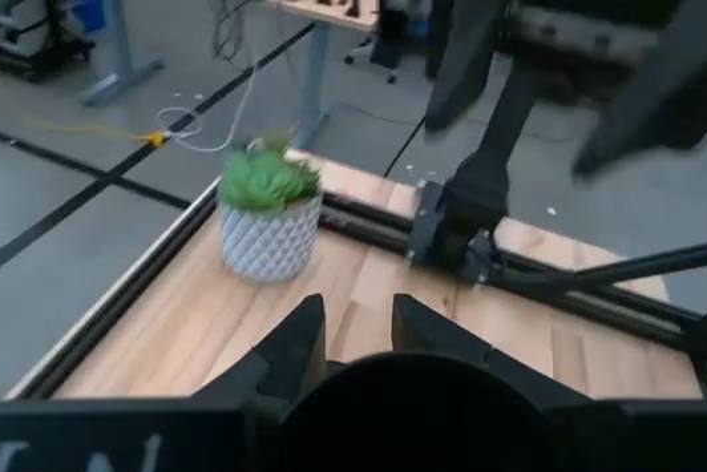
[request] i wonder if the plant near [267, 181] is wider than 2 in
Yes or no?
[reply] yes
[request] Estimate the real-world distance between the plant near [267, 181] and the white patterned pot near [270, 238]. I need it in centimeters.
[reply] 7.2 cm
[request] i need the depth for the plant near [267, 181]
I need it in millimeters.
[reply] 502 mm
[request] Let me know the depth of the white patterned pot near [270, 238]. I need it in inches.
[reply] 20.8 in
